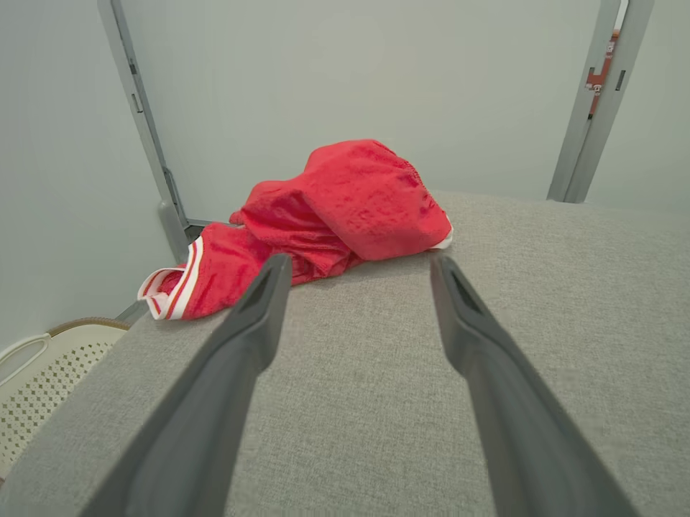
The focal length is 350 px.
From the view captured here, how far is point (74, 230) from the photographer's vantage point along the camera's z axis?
0.58 m

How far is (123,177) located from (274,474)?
2.126 feet

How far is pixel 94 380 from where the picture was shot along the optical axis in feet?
0.88

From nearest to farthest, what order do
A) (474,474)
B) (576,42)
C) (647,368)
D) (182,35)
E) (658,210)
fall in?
(474,474), (647,368), (576,42), (658,210), (182,35)

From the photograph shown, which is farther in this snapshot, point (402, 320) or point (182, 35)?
point (182, 35)

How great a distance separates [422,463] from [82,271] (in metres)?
0.66

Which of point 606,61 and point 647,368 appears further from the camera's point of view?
point 606,61

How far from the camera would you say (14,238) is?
497 millimetres

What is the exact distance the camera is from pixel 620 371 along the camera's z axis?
0.767 feet

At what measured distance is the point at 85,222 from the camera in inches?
23.57

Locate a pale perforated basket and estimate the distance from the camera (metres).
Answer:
(27,402), 0.544 metres

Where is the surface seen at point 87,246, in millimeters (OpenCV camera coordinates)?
(-452, -21, 609)

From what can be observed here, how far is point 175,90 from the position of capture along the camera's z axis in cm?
82.5

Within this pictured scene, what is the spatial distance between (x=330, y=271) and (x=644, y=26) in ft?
2.25

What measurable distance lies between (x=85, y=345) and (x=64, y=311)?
0.07 meters

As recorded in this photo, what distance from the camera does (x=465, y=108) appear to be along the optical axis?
2.247 ft

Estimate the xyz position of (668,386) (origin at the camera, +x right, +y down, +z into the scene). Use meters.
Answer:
(0.213, 0.085, 0.222)

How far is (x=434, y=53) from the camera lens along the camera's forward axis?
64.7cm
